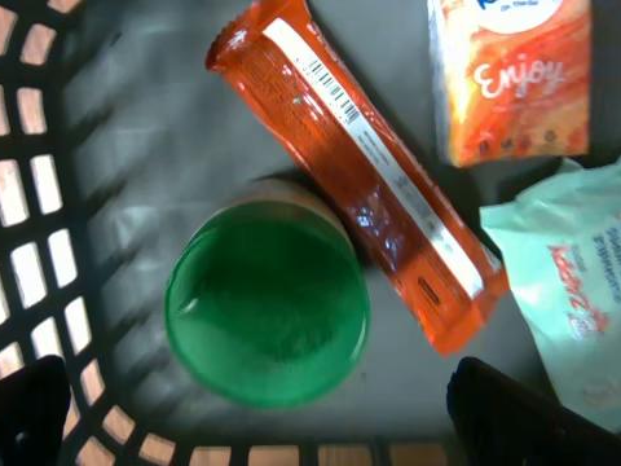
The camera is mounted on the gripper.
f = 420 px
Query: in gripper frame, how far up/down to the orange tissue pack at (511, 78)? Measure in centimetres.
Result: Move the gripper 5.5 cm up.
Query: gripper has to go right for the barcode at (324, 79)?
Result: Yes.
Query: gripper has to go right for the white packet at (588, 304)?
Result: Yes.
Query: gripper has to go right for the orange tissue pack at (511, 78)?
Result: Yes.
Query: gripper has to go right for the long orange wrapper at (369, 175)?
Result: Yes.
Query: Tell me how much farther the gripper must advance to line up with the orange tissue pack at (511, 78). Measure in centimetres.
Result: 9.9 cm ahead.
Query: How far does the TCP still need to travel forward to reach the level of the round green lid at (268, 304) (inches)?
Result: Around 1.4 in to go.
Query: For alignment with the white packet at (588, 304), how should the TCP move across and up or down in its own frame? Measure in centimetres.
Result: It's 14.6 cm right and 3.6 cm down.
